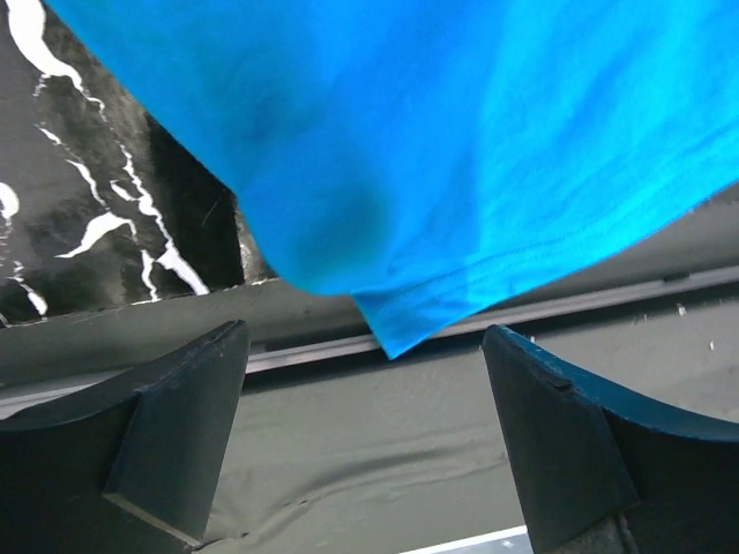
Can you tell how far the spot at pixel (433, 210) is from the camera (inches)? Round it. 5 in
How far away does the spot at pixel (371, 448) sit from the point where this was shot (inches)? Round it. 7 in
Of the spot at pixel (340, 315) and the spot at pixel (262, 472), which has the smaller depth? the spot at pixel (340, 315)
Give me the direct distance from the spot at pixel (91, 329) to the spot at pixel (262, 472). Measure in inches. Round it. 3 in
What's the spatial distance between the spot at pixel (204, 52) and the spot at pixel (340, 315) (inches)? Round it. 3 in
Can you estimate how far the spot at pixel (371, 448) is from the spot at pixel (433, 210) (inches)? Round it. 4 in
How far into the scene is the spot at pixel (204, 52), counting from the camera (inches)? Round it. 4 in
